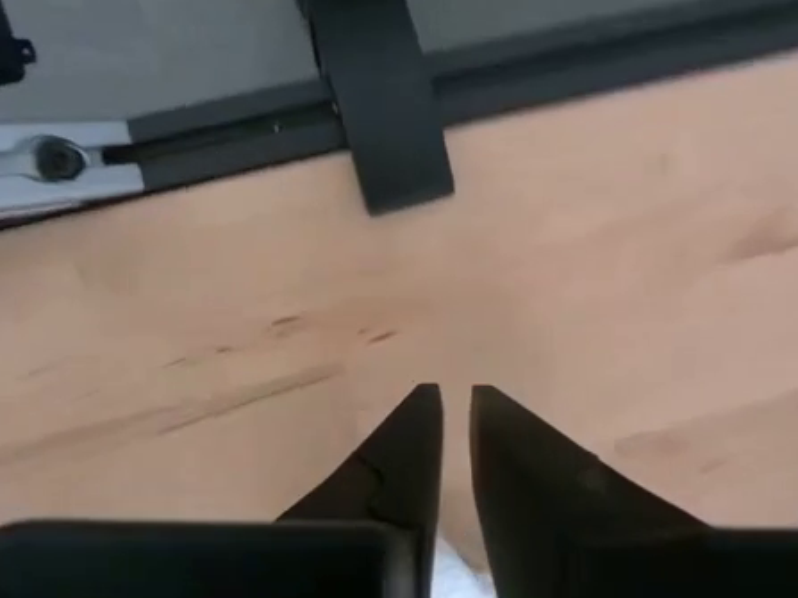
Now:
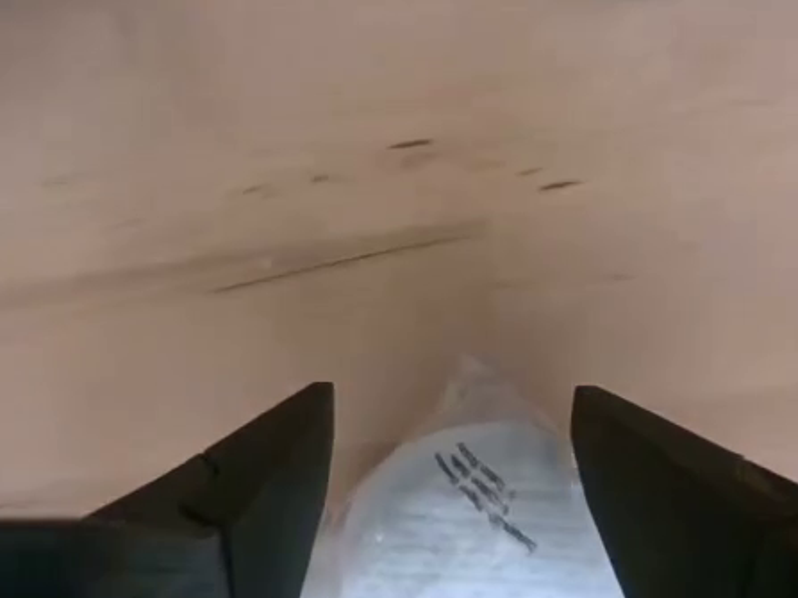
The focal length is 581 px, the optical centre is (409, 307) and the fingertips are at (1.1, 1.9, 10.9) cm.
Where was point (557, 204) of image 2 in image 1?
[383, 349]
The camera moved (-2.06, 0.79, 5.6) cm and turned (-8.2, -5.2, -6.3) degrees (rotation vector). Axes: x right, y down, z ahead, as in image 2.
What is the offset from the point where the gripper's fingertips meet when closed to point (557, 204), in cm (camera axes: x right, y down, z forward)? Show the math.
In image 1: (383, 349)
Lens distortion: small
Corrected for the turn = (383, 349) rotated by (8.2, 5.2, 6.3) degrees = (436, 266)
Disparity in x = 436 − 557 = -121 px
Pixels from centre = 436 − 409 = 27 px
Depth = (focal length × move right − pixels from centre × move ahead) / disparity = (581 × (-2.06) − 27 × 5.6) / (-121) = (-1196.86 − 151.2) / (-121) = -1348.06 / (-121) = 11.1 cm
Right of the camera = (x − centre x) × depth / focal length = (557 − 409) × 11.1 / 581 = 2.8 cm
Down from the camera = (y − centre y) × depth / focal length = (204 − 307) × 11.1 / 581 = -2.0 cm
From the fingertips = (right, down, depth) − fingertips = (2.8, -2.0, 11.1) − (1.1, 1.9, 10.9) = (1.7, -3.9, 0.2) cm
Would closing now pinch that exact spot? no
